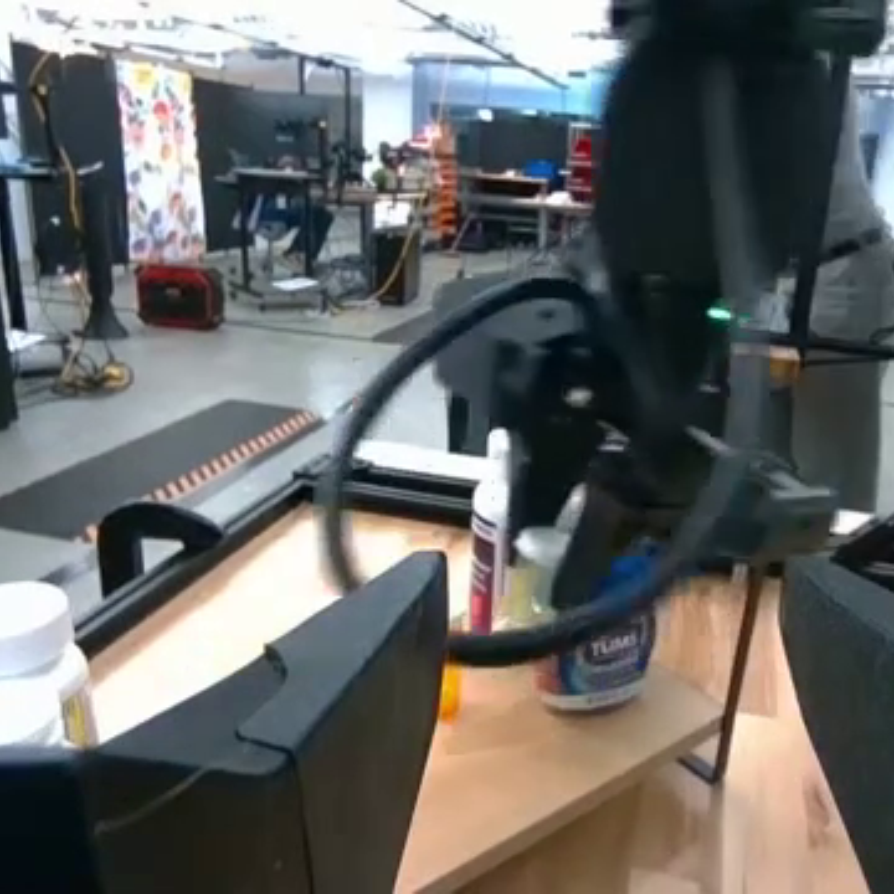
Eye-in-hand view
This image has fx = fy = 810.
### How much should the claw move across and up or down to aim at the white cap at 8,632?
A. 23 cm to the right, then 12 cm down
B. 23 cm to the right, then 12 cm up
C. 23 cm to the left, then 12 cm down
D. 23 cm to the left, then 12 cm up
C.

